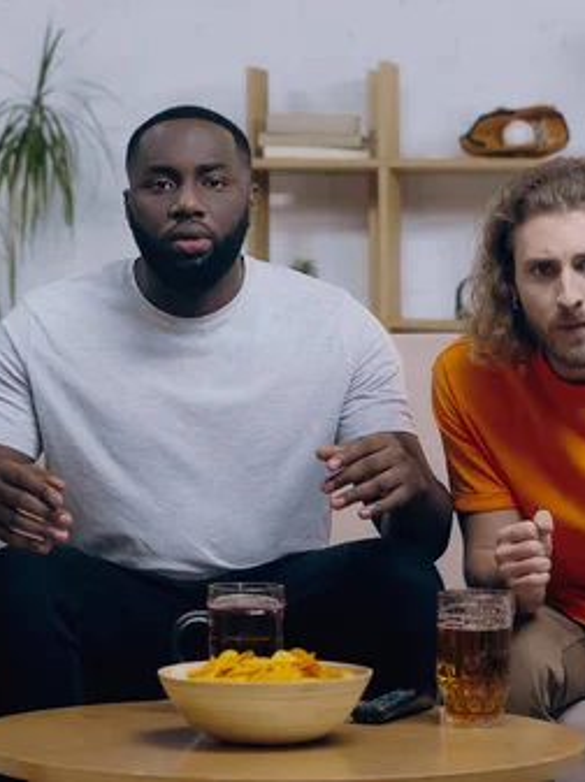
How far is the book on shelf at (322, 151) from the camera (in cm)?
451.2
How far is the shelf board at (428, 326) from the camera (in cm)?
452.7
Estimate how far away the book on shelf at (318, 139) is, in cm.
451.6
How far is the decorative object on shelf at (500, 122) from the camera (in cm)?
446.9
